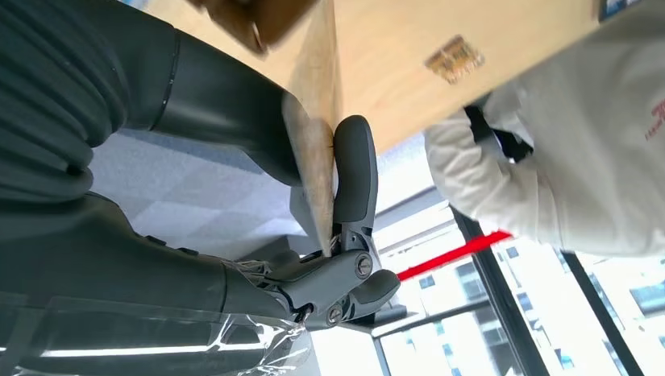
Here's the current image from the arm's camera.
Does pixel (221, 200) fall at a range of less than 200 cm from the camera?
no

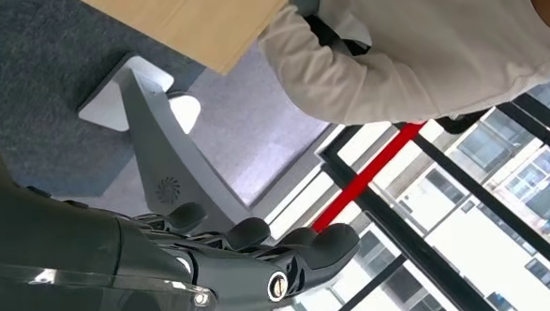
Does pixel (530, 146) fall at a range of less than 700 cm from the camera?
yes

